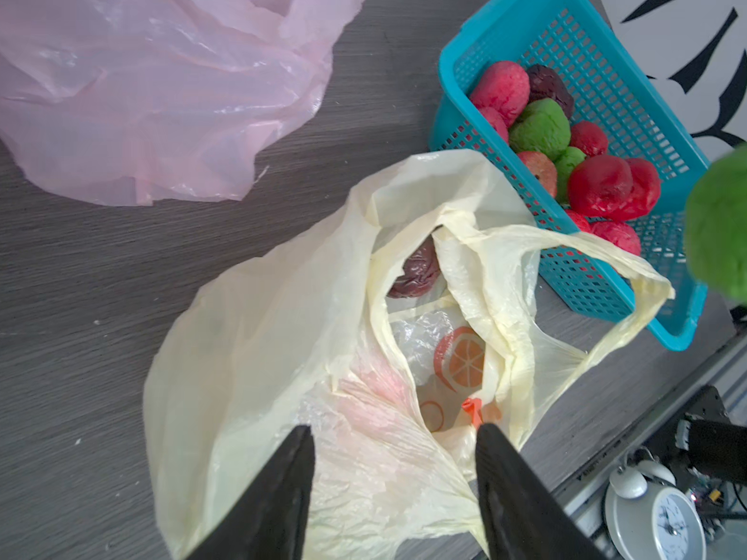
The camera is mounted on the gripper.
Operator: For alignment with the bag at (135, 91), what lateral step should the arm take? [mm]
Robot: Left by 147 mm
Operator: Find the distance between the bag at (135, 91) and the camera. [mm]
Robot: 186 mm
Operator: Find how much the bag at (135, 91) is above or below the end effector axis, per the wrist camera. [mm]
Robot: Up by 89 mm
